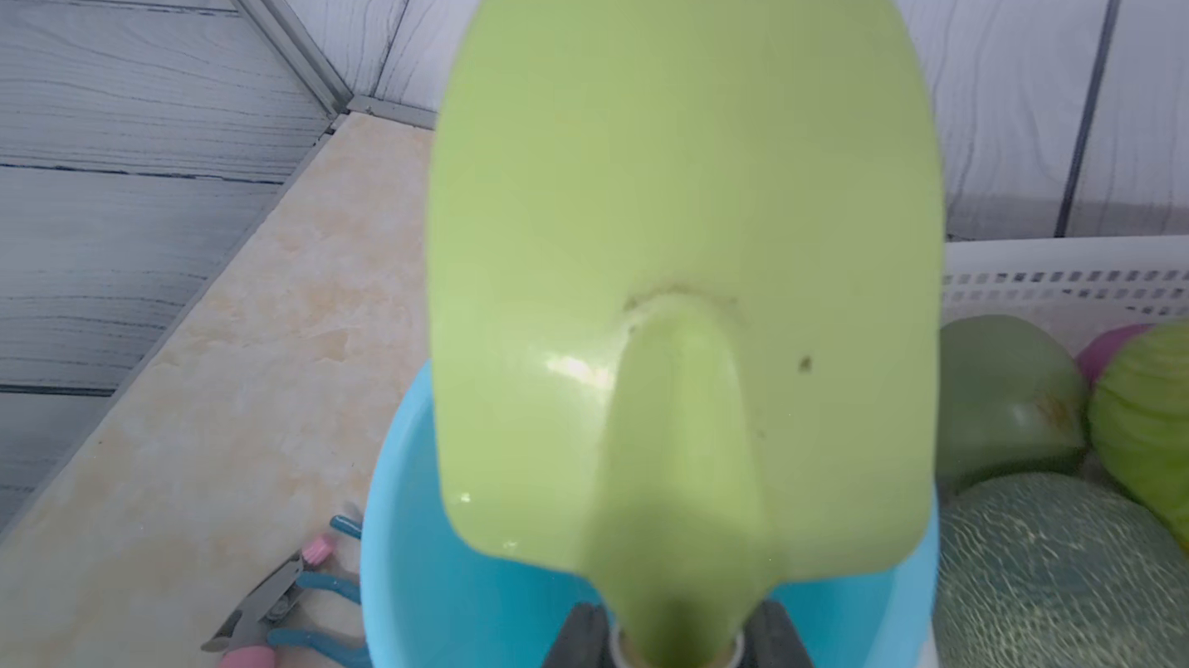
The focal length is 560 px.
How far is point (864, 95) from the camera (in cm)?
6.9
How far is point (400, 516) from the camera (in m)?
0.221
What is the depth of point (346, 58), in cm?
58.2
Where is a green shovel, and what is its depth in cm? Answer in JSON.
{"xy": [686, 154], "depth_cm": 6.6}
